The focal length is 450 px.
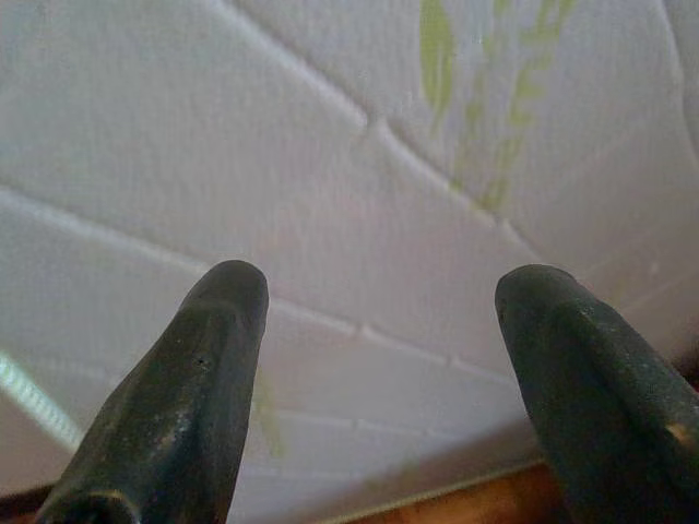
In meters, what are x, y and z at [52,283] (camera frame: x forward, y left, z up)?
(0.224, 0.152, -0.012)

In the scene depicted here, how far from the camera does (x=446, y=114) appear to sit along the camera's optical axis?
199 millimetres

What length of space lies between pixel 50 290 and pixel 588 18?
0.926ft

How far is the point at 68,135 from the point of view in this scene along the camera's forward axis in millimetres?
170

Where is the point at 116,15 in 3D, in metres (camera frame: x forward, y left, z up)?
(0.143, 0.077, 0.079)

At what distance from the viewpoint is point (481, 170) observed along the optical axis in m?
0.228

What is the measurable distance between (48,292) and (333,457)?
0.380 m

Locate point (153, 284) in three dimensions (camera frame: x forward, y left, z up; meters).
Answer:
(0.238, 0.107, -0.014)

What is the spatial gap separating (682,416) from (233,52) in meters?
0.165

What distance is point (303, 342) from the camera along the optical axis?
31.1 centimetres

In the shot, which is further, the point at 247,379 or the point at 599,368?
the point at 247,379

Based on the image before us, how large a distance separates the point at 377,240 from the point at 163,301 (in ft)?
0.414

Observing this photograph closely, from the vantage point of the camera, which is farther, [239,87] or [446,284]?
[446,284]

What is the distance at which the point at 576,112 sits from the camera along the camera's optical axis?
21.4 cm

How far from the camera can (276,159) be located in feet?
0.647

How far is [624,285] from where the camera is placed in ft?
1.199

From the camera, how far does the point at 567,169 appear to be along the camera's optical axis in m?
0.243

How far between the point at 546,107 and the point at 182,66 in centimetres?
16.1

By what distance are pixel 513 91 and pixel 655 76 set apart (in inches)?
2.95

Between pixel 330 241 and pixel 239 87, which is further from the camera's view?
pixel 330 241

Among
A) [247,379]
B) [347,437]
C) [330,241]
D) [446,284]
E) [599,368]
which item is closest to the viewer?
[599,368]

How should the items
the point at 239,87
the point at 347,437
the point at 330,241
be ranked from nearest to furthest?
the point at 239,87 < the point at 330,241 < the point at 347,437

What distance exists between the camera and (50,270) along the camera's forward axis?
21.7 centimetres
